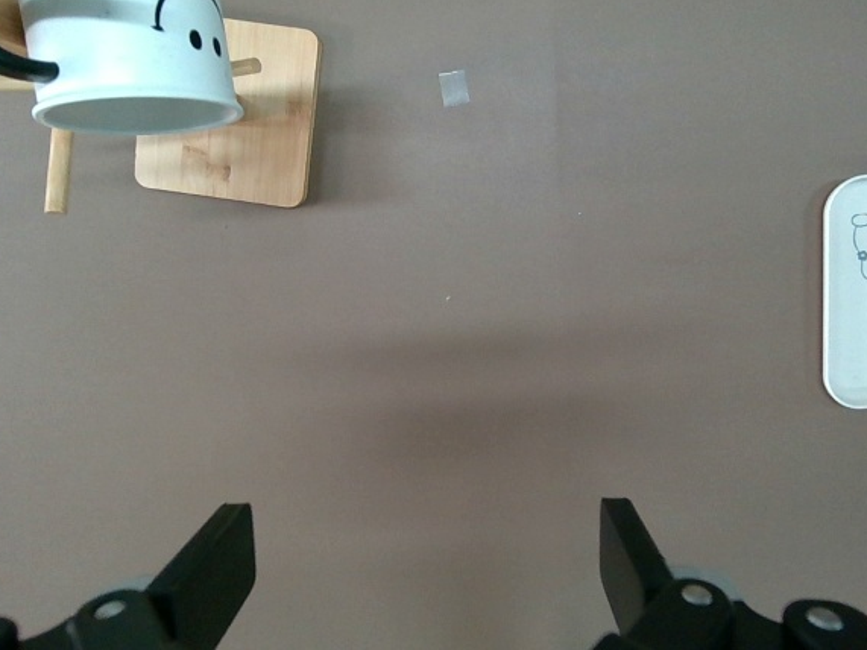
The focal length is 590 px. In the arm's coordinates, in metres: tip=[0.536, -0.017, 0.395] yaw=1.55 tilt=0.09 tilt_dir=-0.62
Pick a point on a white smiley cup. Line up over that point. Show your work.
White smiley cup: pixel (123, 26)
Going straight down, the gripper lands at: (478, 290)
Offset right in the image: about -0.147 m
Offset up in the image: about 0.166 m
Image right, in the arm's axes = (cos(yaw), sin(yaw)) = (cos(1.55), sin(1.55)) = (0.021, 1.000)
Image up, in the arm's axes = (-sin(yaw), cos(yaw)) = (-1.000, 0.021)
Move = offset right * image right + offset up * image up = -0.147 * (0.021, 1.000) + 0.166 * (-1.000, 0.021) = (-0.169, -0.144) m
Goal = tip + move = (0.536, -0.017) + (-0.169, -0.144) = (0.367, -0.161) m
Length of the move = sqrt((-0.169)^2 + (-0.144)^2) = 0.222 m
Already lined up (within 0.02 m)? 0.222 >= 0.02, so no
